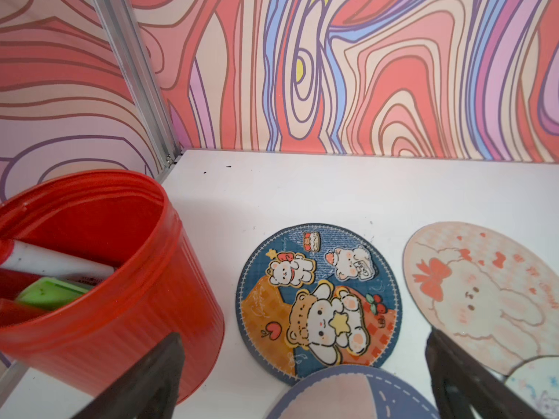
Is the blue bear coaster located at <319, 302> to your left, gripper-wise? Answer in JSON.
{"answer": false}

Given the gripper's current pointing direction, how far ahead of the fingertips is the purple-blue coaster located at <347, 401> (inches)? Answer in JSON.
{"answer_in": 2.0}

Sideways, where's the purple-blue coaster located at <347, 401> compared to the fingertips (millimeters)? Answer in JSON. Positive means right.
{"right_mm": 39}

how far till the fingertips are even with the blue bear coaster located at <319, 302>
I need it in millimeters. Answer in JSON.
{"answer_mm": 131}

